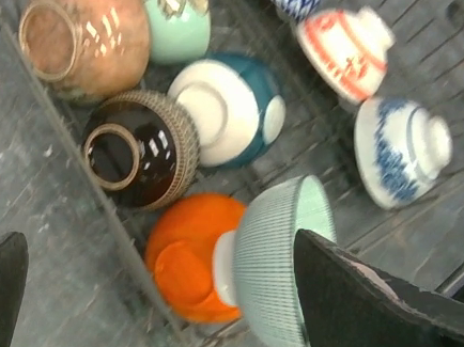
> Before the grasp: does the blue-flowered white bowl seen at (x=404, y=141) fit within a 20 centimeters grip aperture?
yes
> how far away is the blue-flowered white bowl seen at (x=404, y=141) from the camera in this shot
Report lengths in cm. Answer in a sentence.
I'd say 43.0 centimeters.
